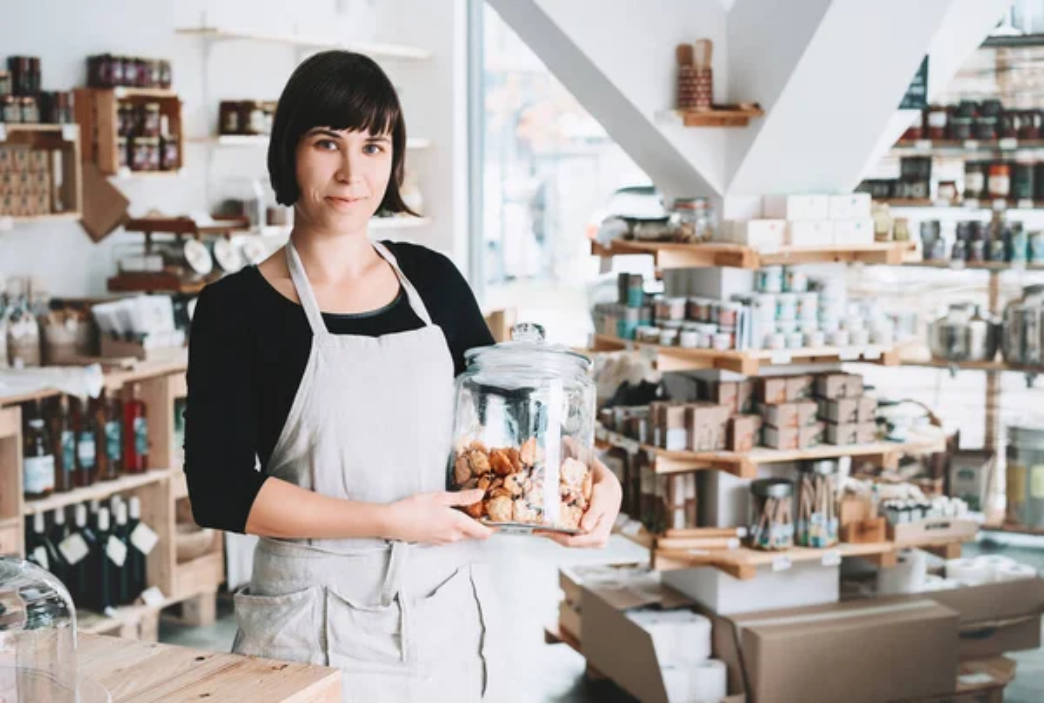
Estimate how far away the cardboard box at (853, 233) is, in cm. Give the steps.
Opposite edges: (833, 232), (874, 232)
Physical size: about 12.8 cm
Size in the image = 874 - 833 = 41 px
Focal length: about 1440 px
Depth = focal length * physical size / size in the image = 1440 * 12.8 / 41 = 449.6 cm
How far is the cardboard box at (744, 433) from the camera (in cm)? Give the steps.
Opposite edges: (744, 414), (744, 452)
Physical size: about 11.9 cm
Size in the image = 452 - 414 = 38 px
Depth = focal length * physical size / size in the image = 1440 * 11.9 / 38 = 450.9 cm
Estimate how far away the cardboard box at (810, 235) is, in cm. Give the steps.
Opposite edges: (787, 234), (834, 233)
Physical size: about 14.6 cm
Size in the image = sqrt((834 - 787)^2 + (234 - 233)^2) = 47 px
Depth = focal length * physical size / size in the image = 1440 * 14.6 / 47 = 447.3 cm
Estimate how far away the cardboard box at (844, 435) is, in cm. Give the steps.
Opposite edges: (825, 432), (858, 432)
Physical size: about 10.6 cm
Size in the image = 858 - 825 = 33 px
Depth = focal length * physical size / size in the image = 1440 * 10.6 / 33 = 462.5 cm
